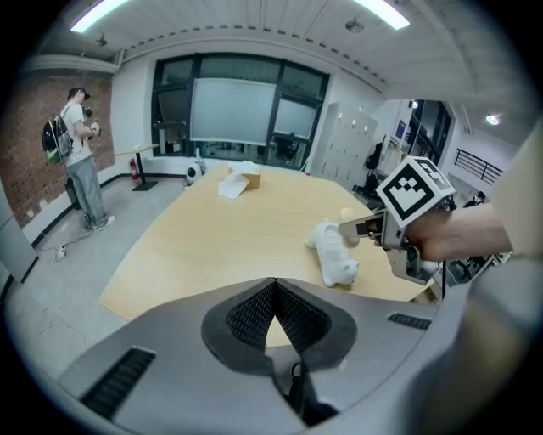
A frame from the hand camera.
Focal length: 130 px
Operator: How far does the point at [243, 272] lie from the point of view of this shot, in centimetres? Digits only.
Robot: 24.5
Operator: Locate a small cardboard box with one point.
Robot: [249, 179]
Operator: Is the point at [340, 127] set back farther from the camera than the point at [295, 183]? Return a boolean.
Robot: true
